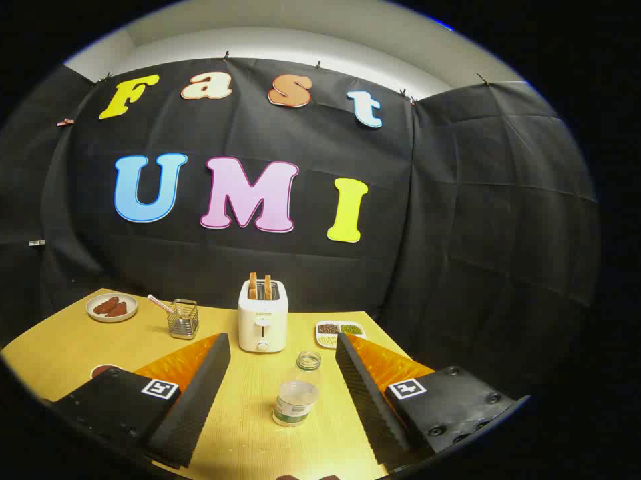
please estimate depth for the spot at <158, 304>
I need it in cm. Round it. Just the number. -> 39
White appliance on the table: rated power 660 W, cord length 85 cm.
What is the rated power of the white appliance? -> 660 W
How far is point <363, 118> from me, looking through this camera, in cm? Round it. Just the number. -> 90
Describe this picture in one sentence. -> A two-jawed gripper reaches over a wooden table holding a white toaster with bread, a wire basket, a plate of food and some containers, in front of a black curtain with colourful letters reading "Fast UMI".
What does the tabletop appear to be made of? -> It appears to be made of light-coloured wood.
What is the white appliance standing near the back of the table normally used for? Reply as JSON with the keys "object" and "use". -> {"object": "toaster", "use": "toasting slices of bread"}
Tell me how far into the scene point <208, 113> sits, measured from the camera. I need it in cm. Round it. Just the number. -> 65
